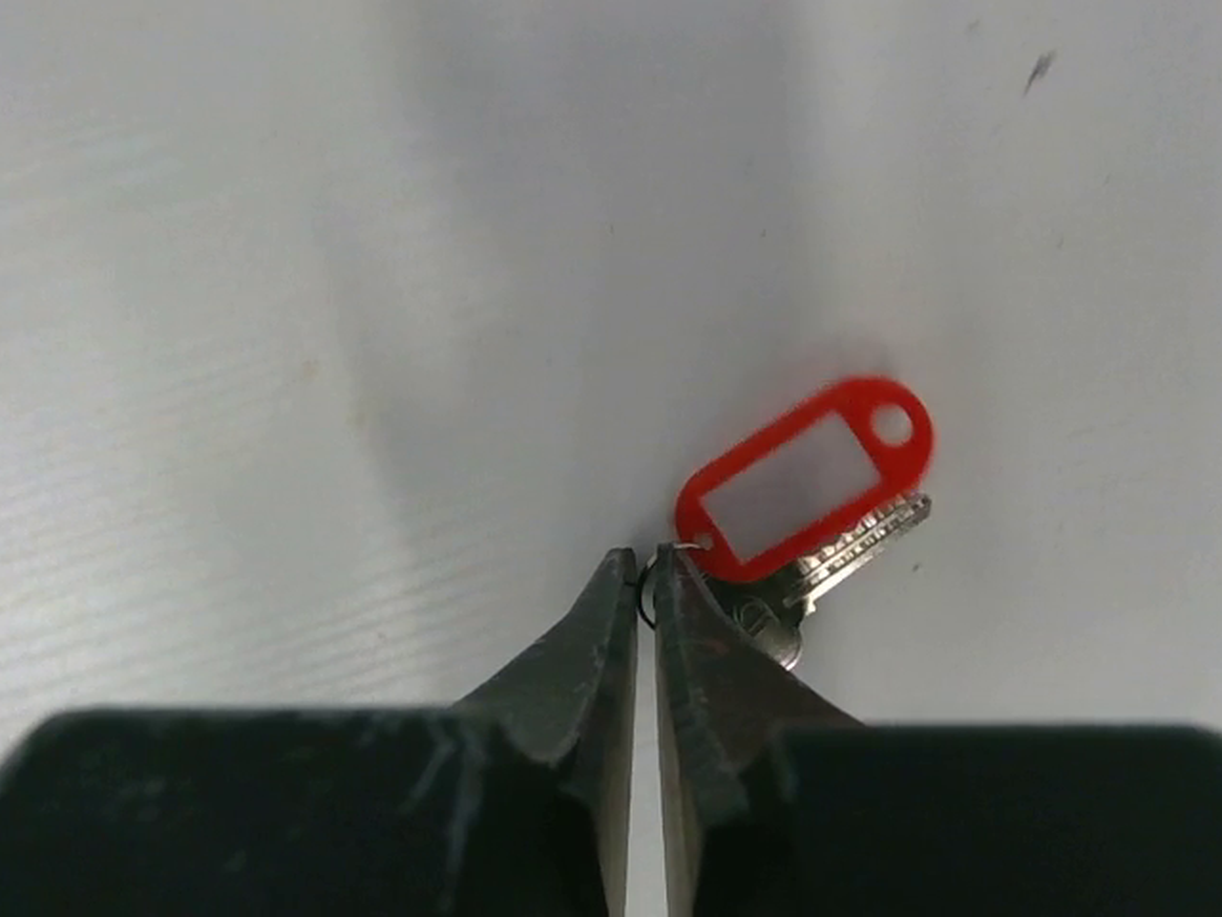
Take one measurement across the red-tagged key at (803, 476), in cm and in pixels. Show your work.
True span ≈ 2.5 cm
Endpoints: (770, 424), (840, 534)
Span in pixels = √((840 − 770)² + (534 − 424)²) = 130 px
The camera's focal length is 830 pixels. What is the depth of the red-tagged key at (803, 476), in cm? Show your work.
Distance = focal length × true span ÷ span in pixels = 830 × 2.5 ÷ 130 = 16.0 cm
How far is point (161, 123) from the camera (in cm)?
12.9
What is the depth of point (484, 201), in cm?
13.5
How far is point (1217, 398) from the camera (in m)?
0.153
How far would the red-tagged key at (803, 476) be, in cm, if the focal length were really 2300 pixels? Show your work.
Distance = focal length × true span ÷ span in pixels = 2300 × 2.5 ÷ 130 = 44.2 cm
